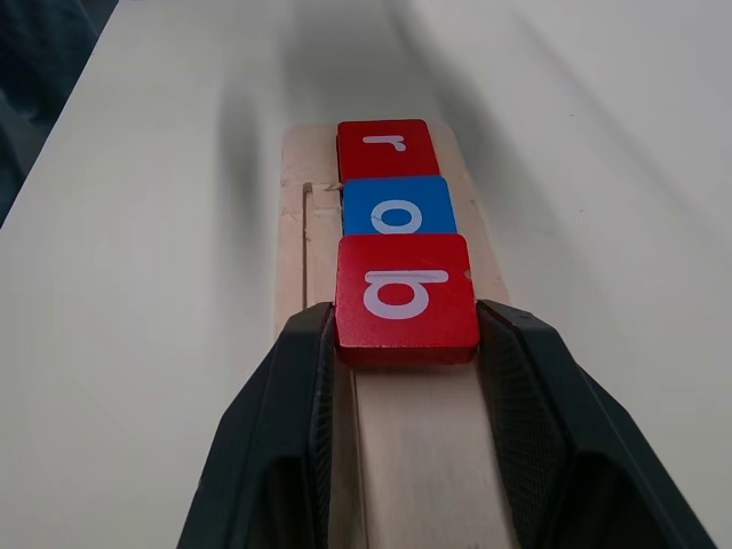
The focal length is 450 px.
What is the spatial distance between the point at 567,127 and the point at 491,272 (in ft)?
0.322

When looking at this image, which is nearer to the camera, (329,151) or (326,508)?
(326,508)

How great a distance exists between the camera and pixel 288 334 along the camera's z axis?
8.1cm

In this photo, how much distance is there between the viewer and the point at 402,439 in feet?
0.296

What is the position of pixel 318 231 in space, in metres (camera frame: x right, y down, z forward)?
(-0.012, -0.012, 0.128)

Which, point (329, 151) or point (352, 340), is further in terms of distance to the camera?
point (329, 151)

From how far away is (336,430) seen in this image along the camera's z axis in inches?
3.65

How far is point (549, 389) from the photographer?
0.066 metres

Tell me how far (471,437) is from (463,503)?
13 millimetres

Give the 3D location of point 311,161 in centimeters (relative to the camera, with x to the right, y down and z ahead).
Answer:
(-1.5, -3.6, 14.4)

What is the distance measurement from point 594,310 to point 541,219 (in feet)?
0.123

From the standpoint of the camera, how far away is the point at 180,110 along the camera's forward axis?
0.637 feet

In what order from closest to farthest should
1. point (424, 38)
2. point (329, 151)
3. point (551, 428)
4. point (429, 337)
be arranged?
point (551, 428), point (429, 337), point (329, 151), point (424, 38)

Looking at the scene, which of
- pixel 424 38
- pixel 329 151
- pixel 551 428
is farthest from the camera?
pixel 424 38

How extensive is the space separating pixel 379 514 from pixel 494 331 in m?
0.040

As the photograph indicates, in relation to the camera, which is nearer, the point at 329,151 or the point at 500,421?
the point at 500,421

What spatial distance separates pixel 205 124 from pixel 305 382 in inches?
6.11

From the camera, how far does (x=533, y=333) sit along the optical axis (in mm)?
77

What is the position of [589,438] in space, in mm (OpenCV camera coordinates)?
(31, 22, 60)

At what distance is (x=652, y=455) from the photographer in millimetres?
60

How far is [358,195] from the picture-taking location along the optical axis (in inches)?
4.62

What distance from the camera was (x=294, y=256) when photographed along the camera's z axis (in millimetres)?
124

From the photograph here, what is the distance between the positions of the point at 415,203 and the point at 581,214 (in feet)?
0.246
